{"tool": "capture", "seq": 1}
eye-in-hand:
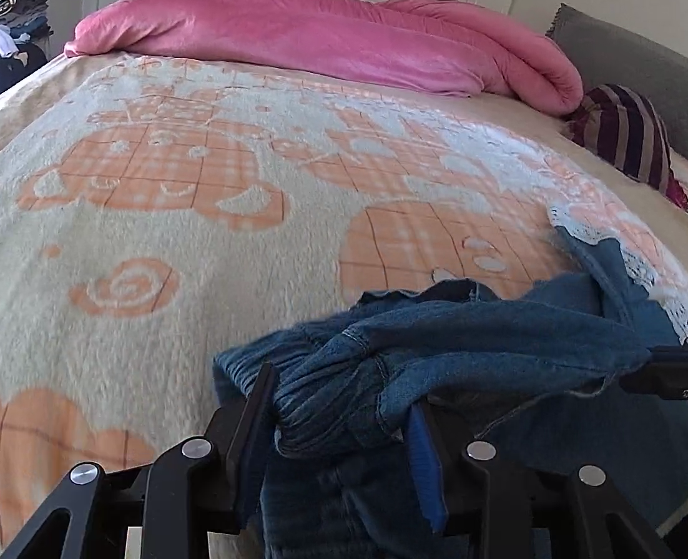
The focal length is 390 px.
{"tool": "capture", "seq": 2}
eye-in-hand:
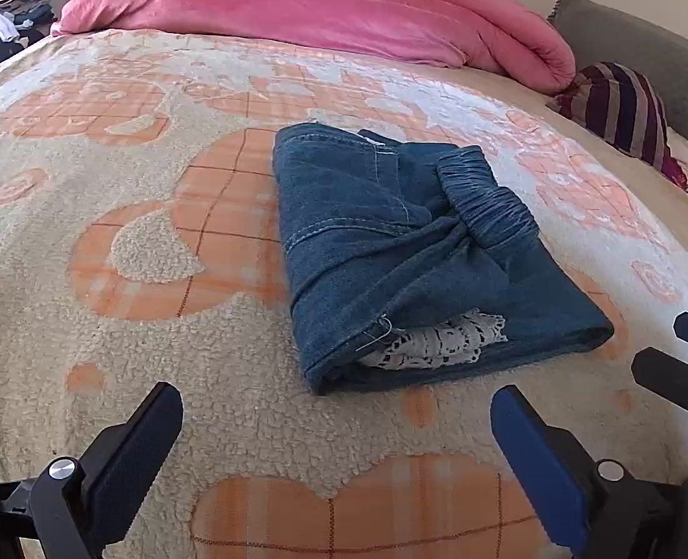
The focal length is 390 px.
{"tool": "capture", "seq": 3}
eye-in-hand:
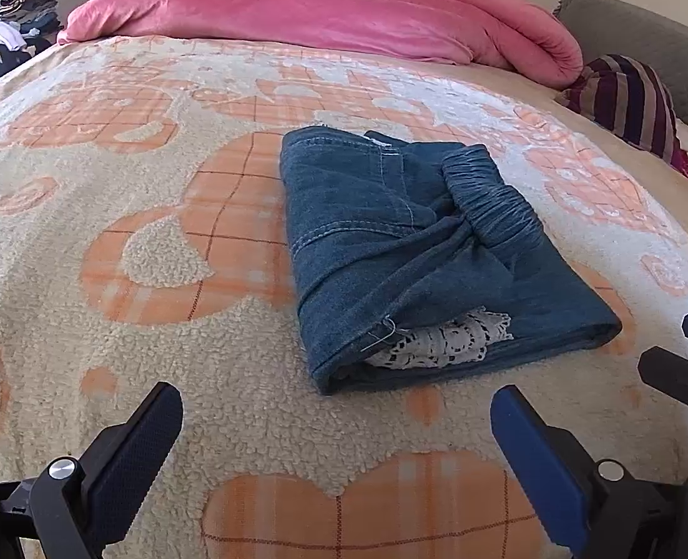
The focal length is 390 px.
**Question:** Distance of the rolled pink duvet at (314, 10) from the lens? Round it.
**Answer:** 71 cm

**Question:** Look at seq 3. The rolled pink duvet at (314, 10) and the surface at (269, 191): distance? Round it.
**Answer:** 70 cm

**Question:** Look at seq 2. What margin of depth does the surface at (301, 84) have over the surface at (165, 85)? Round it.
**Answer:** 8 cm

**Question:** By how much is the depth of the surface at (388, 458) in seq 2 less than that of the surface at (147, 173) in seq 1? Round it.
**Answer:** 17 cm

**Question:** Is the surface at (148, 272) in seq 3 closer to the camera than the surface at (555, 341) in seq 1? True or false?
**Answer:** False

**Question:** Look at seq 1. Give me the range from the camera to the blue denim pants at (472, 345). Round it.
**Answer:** 13 cm

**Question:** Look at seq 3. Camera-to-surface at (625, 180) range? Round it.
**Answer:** 45 cm

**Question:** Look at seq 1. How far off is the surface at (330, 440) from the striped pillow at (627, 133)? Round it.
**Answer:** 131 cm

